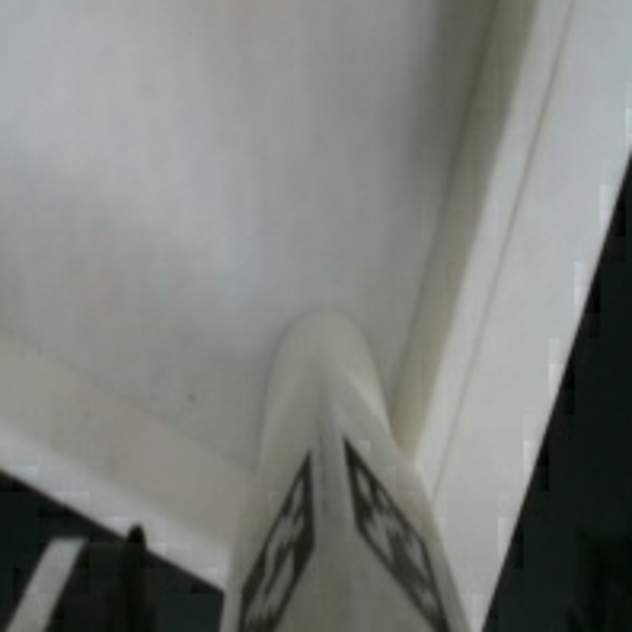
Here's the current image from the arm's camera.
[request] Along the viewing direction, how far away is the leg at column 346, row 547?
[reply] 0.070 m
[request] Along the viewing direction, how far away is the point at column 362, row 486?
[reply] 0.087 m
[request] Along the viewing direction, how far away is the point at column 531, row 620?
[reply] 0.164 m
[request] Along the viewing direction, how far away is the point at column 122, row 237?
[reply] 0.139 m
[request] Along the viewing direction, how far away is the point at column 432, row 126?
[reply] 0.135 m
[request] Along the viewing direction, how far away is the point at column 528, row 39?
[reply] 0.107 m
